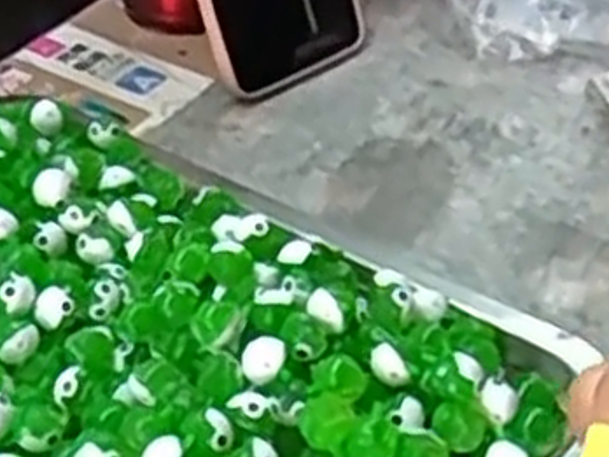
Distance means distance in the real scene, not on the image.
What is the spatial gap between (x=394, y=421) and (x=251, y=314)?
2.34 inches

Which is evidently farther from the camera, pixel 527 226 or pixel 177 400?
pixel 527 226

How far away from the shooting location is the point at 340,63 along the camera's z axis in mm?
563

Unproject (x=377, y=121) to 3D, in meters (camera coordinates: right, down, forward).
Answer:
(0.031, -0.046, 0.523)

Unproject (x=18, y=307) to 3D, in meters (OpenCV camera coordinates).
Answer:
(-0.094, 0.026, 0.395)

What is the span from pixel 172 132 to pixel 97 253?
0.120 metres

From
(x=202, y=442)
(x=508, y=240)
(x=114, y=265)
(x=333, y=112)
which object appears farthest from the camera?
(x=333, y=112)

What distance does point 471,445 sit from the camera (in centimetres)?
36.6

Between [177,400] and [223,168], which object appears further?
[223,168]

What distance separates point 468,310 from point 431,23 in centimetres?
21.5

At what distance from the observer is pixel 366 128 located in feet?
1.708

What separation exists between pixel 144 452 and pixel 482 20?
301 mm

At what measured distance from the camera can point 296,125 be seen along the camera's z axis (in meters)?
0.528

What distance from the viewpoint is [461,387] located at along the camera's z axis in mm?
364

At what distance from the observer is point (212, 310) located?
1.270ft

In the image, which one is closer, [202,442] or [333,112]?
[202,442]

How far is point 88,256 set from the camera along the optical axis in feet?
1.385

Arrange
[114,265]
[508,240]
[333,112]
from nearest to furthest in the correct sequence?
[114,265] → [508,240] → [333,112]

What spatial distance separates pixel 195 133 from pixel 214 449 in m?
0.212

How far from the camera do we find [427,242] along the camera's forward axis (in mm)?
465

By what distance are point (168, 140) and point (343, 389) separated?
0.196 metres

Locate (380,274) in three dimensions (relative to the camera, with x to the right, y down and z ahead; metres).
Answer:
(0.025, 0.015, 0.411)

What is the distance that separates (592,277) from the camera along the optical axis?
447 millimetres
